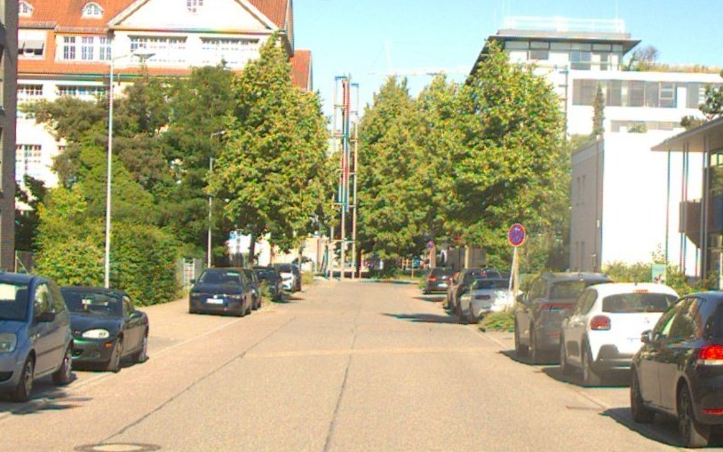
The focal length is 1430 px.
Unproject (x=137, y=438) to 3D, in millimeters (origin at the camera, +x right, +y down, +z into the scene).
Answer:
(-2166, 1957, 13828)

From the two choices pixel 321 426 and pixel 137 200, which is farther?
pixel 137 200

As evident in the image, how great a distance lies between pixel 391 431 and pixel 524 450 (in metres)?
1.83

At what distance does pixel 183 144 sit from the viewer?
6961 centimetres

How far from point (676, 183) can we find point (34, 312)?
199 feet

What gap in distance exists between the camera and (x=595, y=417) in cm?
1673

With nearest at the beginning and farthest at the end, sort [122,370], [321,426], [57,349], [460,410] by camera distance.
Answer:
[321,426] < [460,410] < [57,349] < [122,370]

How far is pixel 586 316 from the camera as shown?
72.1 feet

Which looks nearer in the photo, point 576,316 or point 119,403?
point 119,403

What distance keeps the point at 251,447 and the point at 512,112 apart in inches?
1126

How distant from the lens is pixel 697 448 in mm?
13715

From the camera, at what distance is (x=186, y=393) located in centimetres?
1892

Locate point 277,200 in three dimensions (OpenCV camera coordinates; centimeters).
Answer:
(-322, -95, 5535)

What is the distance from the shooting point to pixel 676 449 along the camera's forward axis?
45.2 feet

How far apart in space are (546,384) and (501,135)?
20.2 meters

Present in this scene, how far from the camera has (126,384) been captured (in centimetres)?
2023

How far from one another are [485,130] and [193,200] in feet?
101

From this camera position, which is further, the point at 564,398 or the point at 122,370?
the point at 122,370

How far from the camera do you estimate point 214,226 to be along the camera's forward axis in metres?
68.0

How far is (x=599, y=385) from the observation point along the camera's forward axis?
70.0 ft

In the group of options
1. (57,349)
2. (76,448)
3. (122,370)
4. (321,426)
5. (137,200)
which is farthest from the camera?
(137,200)

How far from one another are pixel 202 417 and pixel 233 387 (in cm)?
385

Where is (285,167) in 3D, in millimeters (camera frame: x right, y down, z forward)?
(-2946, -2173, 55984)
